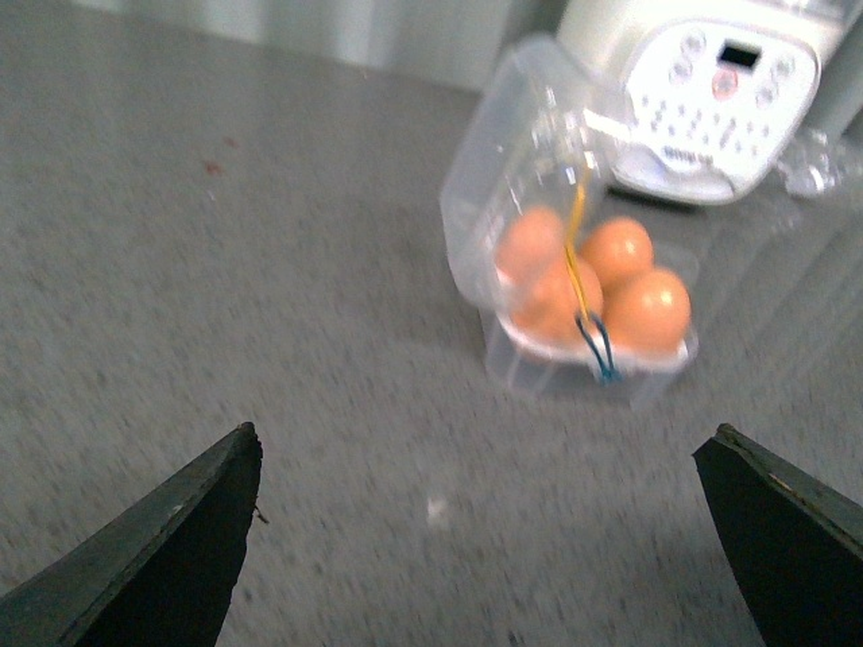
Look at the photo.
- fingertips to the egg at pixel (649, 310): 6 inches.
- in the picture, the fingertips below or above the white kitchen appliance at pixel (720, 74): Below.
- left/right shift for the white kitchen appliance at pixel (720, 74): 8 inches right.
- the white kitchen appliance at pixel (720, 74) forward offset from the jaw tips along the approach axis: 14 inches.
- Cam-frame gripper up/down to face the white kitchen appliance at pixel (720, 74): Up.
